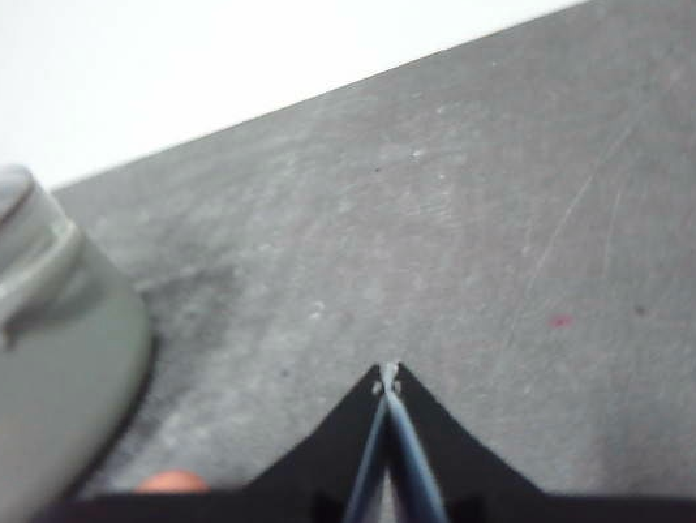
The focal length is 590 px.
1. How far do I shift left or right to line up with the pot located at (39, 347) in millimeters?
174 to the left
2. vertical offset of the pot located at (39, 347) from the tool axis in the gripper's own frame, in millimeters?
73 down
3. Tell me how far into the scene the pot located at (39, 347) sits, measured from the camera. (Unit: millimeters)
295
